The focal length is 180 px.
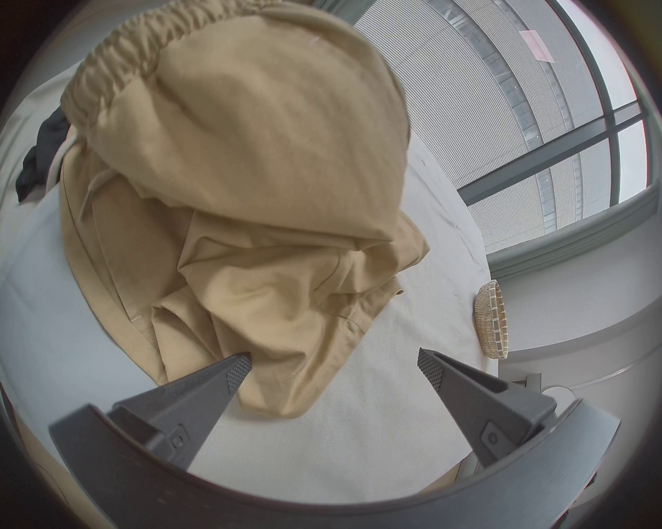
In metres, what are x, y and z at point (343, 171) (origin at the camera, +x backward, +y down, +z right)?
(-0.062, -0.035, 0.005)

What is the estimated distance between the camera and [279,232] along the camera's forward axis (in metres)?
0.086

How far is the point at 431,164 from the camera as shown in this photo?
2.408 ft

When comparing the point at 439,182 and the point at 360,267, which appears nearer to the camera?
the point at 360,267

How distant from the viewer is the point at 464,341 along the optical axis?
35.3cm

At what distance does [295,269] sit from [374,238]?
0.154 feet

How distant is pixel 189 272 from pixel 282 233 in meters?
0.058

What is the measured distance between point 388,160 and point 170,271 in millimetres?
135

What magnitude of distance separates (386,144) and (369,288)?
10.8cm

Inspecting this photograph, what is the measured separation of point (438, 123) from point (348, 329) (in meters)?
1.359

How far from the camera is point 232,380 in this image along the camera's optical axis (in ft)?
0.226

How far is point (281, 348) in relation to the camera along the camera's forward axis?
89 millimetres

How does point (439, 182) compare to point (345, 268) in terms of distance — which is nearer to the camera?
point (345, 268)

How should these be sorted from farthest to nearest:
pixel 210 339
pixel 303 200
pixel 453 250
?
1. pixel 453 250
2. pixel 210 339
3. pixel 303 200

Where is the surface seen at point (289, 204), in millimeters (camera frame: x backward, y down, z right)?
(-64, -22, -15)

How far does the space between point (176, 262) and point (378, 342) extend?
20.8 cm

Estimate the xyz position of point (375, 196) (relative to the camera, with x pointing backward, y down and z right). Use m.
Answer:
(-0.076, -0.030, 0.020)

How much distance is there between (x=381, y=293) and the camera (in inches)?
6.36

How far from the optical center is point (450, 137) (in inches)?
34.80

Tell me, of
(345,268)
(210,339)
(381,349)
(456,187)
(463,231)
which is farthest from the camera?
(456,187)

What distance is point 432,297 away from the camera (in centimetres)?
30.6

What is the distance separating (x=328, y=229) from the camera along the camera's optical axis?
0.079 metres

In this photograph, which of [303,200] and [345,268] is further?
[345,268]
